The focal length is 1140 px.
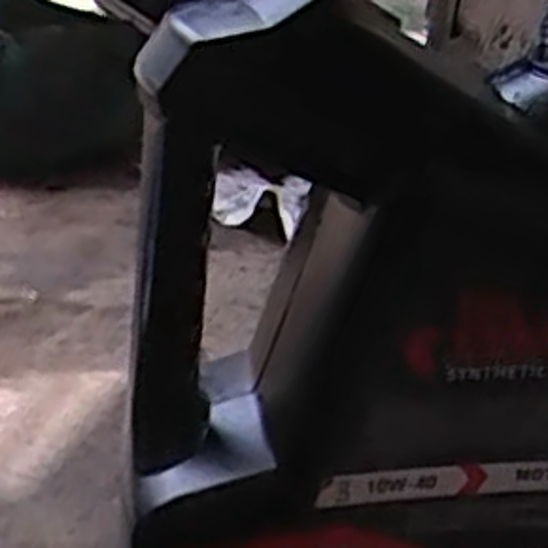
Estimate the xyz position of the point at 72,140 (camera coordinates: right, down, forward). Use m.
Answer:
(-0.167, -0.111, 0.953)

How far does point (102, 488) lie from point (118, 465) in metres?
0.03

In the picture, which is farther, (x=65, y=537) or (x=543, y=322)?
(x=65, y=537)

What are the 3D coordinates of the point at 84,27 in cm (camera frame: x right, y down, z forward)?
(-16.3, -21.3, 98.9)

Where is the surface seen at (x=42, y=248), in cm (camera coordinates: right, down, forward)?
(-16.9, -1.9, 84.1)

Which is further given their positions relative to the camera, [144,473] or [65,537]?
[65,537]

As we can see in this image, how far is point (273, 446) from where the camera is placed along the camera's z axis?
0.42 meters

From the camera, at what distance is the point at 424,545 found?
0.42 m

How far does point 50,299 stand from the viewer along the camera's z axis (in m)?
0.75

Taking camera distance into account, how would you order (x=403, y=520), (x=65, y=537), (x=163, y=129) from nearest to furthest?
(x=163, y=129), (x=403, y=520), (x=65, y=537)

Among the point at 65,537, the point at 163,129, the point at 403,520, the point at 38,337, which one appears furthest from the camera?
the point at 38,337

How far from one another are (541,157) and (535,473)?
0.12 meters

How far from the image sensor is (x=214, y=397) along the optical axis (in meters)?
0.45

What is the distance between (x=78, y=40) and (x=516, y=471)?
0.68 m

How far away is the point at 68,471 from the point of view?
0.60 metres

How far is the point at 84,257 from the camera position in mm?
829

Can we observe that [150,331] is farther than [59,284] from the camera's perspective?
No

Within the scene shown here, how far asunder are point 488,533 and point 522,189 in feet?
0.44

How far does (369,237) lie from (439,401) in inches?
2.54

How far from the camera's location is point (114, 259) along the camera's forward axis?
0.83m

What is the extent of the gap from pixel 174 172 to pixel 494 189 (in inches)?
4.24

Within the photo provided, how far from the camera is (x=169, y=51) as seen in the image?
0.36m

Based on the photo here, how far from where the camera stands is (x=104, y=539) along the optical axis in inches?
21.86
